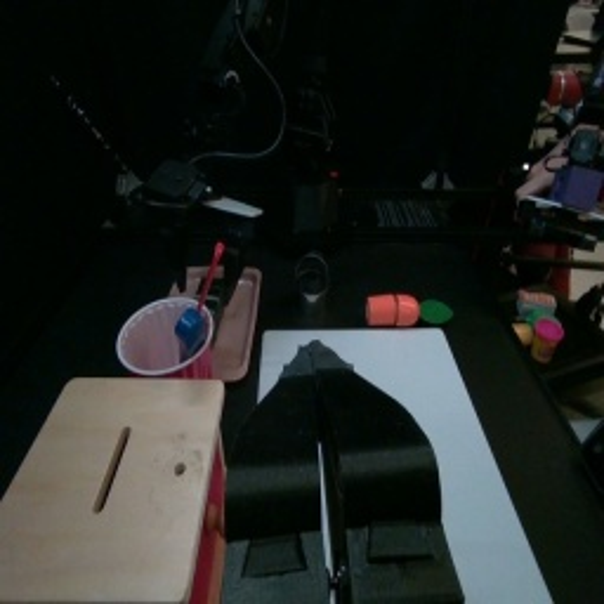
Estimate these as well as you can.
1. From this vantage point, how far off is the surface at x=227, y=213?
42.3 centimetres
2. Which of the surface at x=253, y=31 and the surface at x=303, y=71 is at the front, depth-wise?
the surface at x=253, y=31
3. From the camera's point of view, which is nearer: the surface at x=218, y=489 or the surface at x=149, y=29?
the surface at x=218, y=489
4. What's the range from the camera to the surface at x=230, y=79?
45.7 centimetres
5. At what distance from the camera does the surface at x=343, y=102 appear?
84.5 centimetres
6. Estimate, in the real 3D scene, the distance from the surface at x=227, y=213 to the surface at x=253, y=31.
19.6 centimetres
